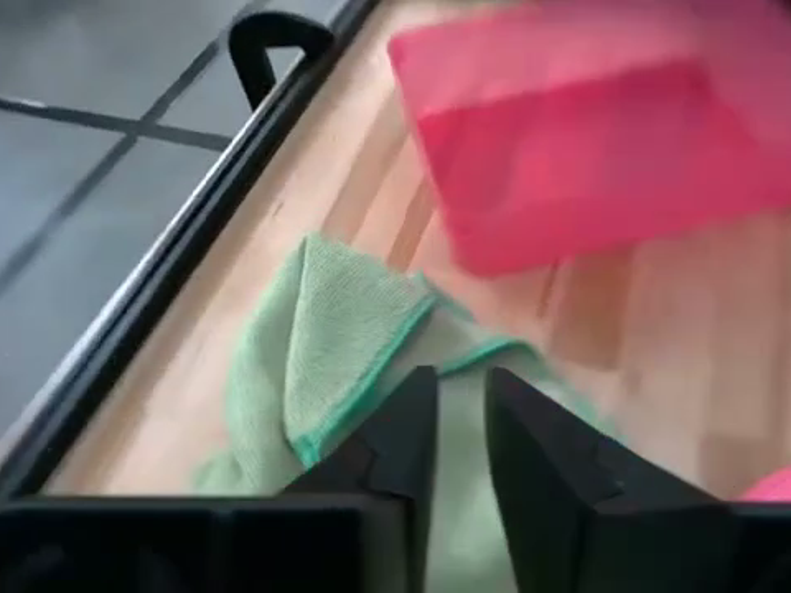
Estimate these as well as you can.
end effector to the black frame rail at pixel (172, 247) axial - 258 mm.
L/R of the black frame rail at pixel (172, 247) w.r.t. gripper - Left.
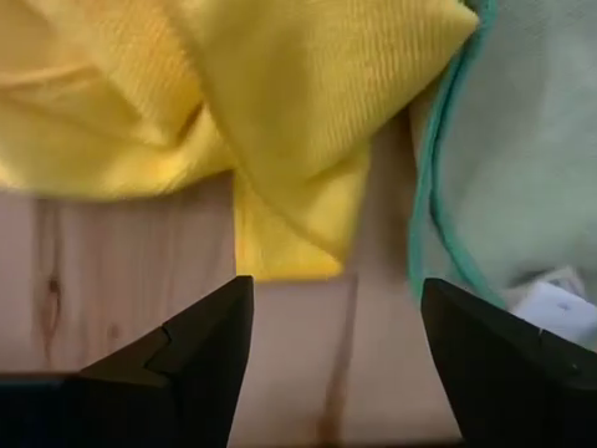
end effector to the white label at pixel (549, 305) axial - 58 mm.
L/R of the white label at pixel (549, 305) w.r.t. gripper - Right.
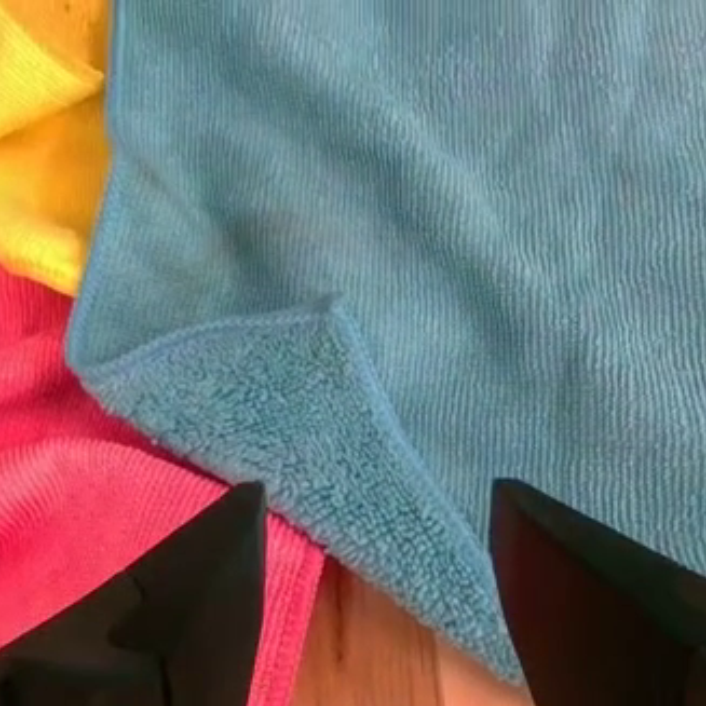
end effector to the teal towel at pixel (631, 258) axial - 97 mm.
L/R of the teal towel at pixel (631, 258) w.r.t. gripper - Right.
